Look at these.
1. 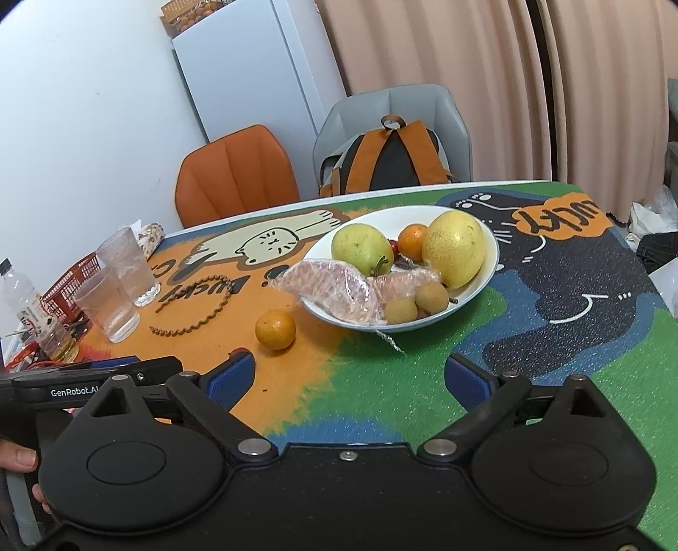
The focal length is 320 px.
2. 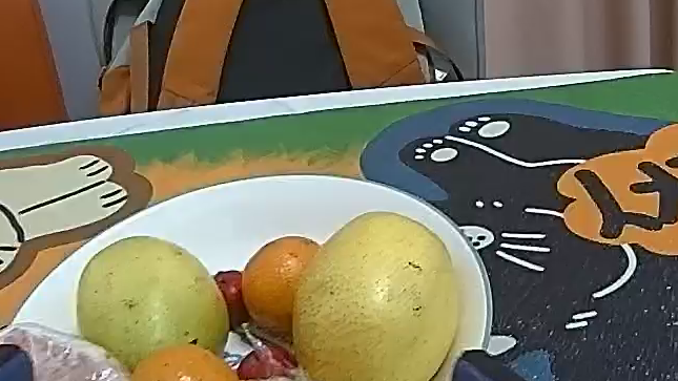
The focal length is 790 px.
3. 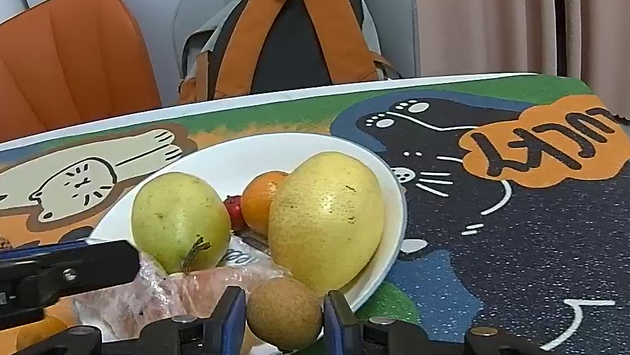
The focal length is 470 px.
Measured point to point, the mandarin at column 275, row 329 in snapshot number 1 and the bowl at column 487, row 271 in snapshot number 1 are 19.8 centimeters apart.
